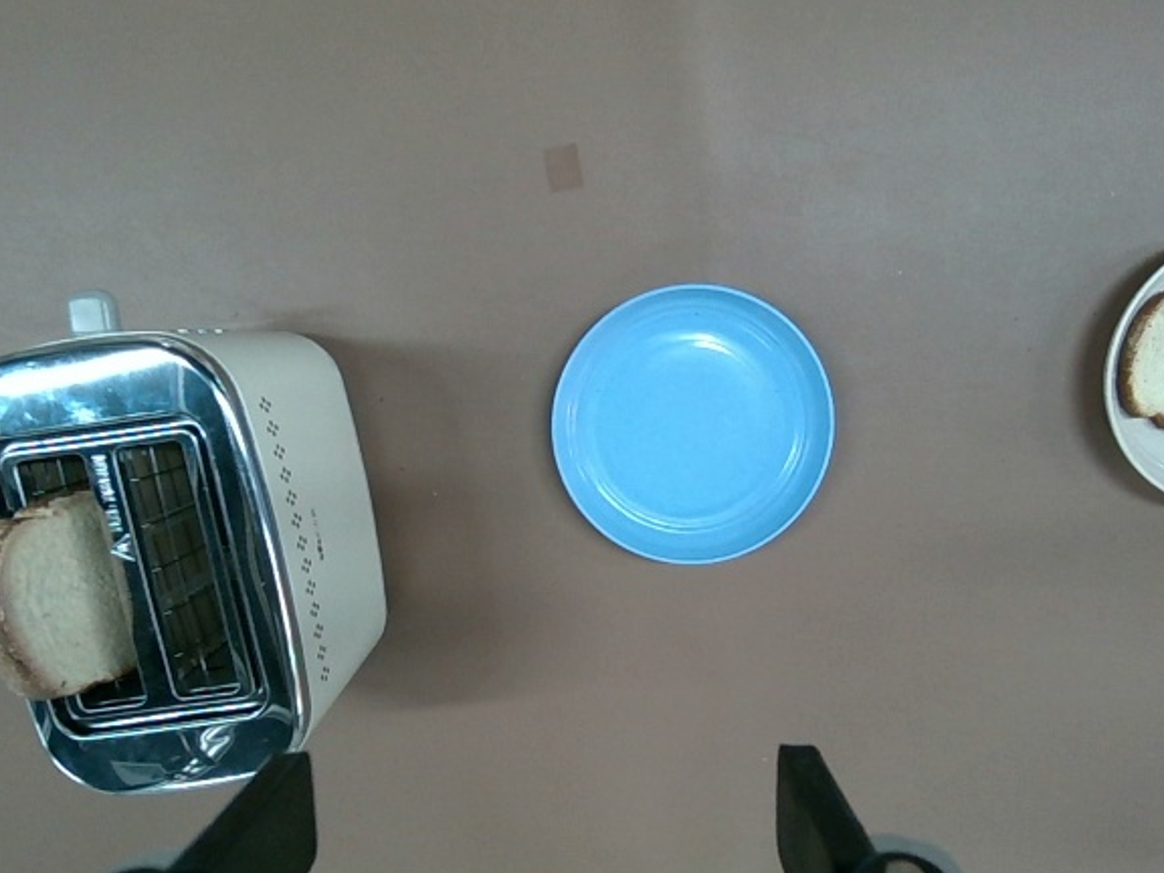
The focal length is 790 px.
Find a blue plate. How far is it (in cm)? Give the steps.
Position in the image: (690, 423)
Endpoints: (552, 425), (835, 425)
Span in pixels = 835 - 552 = 283 px
Actual span ≈ 20.1 cm
Distance from the camera = focal length × actual span / span in pixels = 790 × 20.1 / 283 = 56.1 cm
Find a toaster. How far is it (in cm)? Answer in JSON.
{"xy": [170, 552], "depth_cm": 41.9}
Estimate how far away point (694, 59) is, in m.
0.532
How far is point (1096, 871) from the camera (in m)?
0.641
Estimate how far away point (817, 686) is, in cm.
61.2
